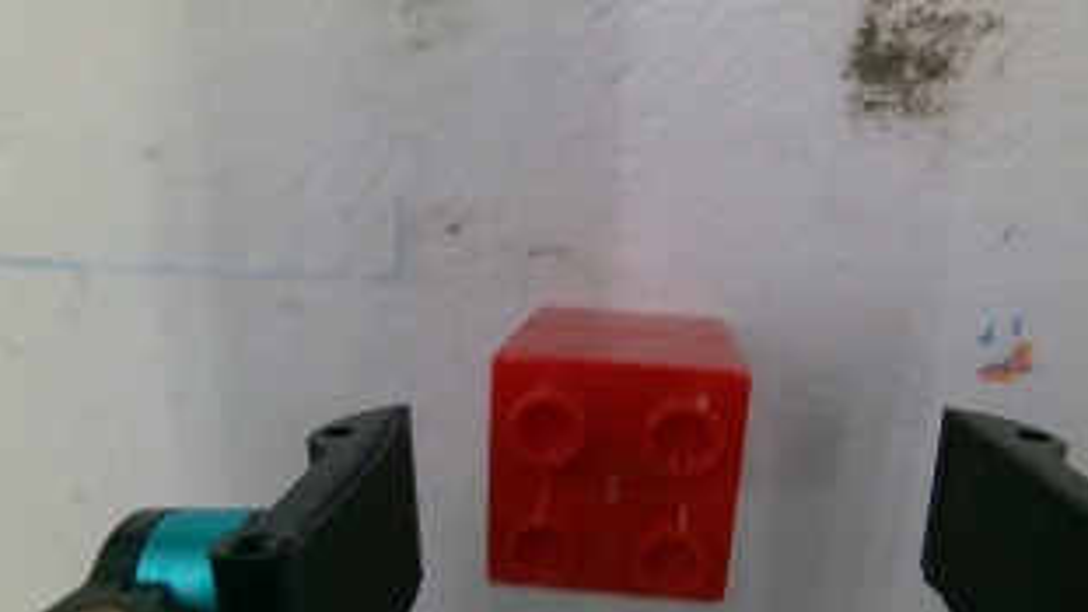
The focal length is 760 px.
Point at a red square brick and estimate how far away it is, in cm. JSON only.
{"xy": [617, 459], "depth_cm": 9.2}
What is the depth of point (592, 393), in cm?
9.0
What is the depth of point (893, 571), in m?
0.136
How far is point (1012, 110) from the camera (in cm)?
11.4
